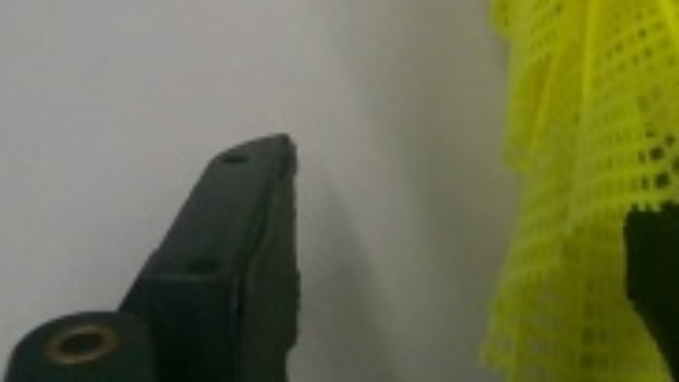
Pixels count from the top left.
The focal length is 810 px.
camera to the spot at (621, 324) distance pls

~9.1 cm

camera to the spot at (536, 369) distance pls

~10.2 cm

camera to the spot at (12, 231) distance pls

~11.2 cm

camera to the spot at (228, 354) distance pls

~6.6 cm

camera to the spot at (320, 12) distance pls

~13.0 cm

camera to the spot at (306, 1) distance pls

~13.1 cm

